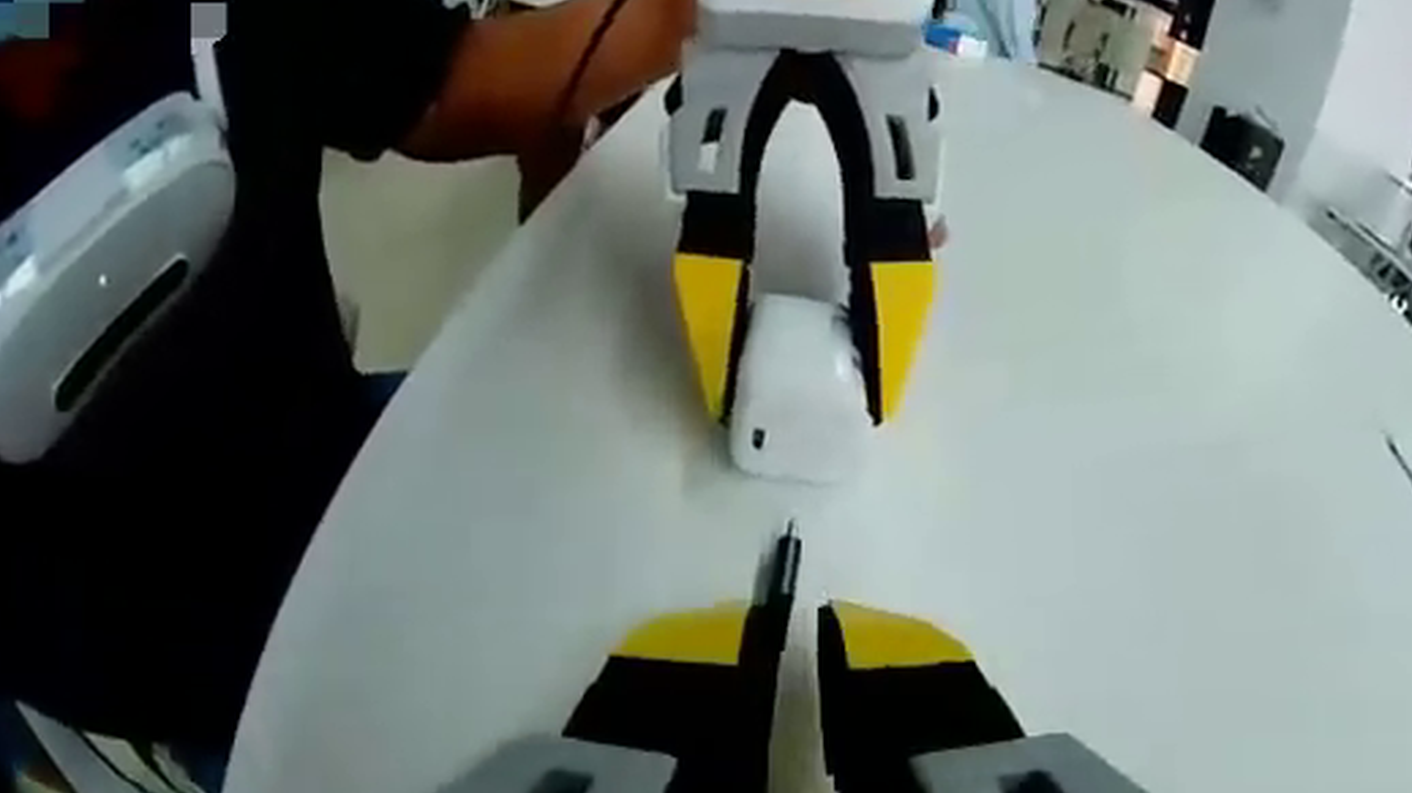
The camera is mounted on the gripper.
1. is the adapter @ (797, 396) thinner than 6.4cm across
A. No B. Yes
B.
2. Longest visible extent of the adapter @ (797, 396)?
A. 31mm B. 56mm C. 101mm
B.
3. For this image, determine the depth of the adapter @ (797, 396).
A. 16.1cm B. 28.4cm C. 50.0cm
A.
